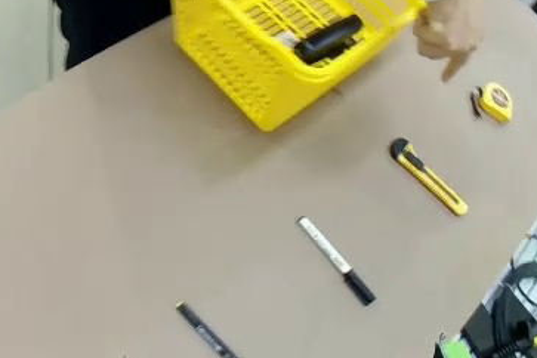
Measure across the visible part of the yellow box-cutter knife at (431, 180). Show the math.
Physical size ≈ 14.6 cm
Opposite edges: (393, 142), (464, 213)
Size in pixels = √((464 − 393)² + (213 − 142)²) = 100 px
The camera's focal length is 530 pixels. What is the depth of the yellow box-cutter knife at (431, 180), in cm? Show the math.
Depth = focal length × physical size / size in pixels = 530 × 14.6 / 100 = 77.4 cm
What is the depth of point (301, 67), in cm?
51.3
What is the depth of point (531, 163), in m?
0.817
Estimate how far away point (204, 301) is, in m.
0.603
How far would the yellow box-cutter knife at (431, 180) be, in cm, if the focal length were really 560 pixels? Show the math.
Depth = focal length × physical size / size in pixels = 560 × 14.6 / 100 = 81.8 cm
